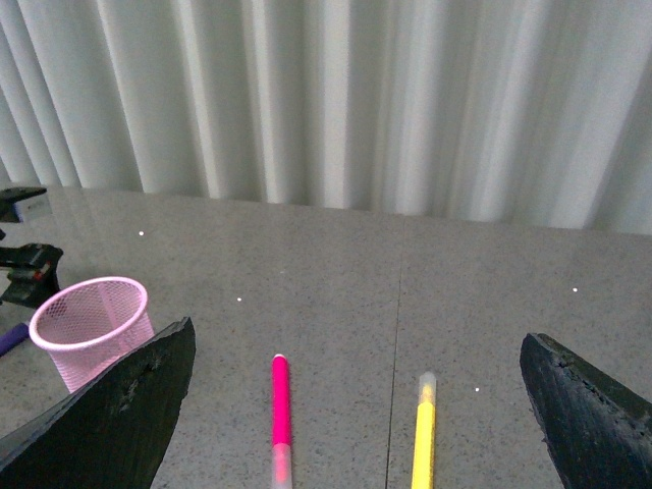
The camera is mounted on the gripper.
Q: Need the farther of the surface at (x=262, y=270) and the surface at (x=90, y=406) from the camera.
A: the surface at (x=262, y=270)
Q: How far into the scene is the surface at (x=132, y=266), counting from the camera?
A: roughly 54.9 centimetres
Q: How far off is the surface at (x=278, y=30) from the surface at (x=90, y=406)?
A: roughly 63.3 centimetres
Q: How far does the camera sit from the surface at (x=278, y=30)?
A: roughly 59.5 centimetres
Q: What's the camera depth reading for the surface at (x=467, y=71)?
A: roughly 58.7 centimetres
